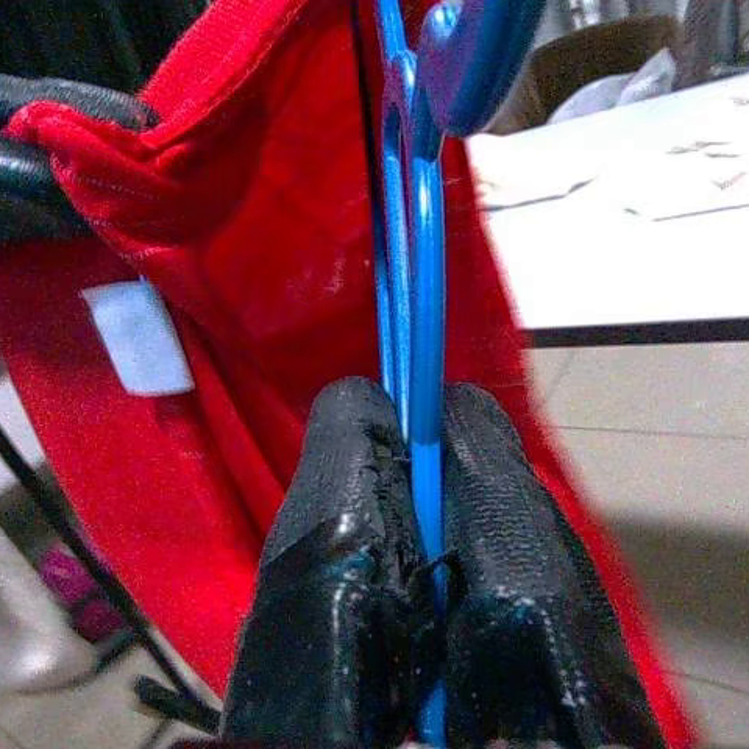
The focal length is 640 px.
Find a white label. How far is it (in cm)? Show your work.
Location: (141, 337)
Edge pixels: (115, 284), (165, 395)
Span in the image = sqrt((165 - 115)^2 + (395 - 284)^2) = 122 px
Real span: about 2.8 cm
Depth = focal length * real span / span in the image = 640 * 2.8 / 122 = 14.7 cm
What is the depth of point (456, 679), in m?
0.060
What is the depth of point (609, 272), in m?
0.457
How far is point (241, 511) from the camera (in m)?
0.172
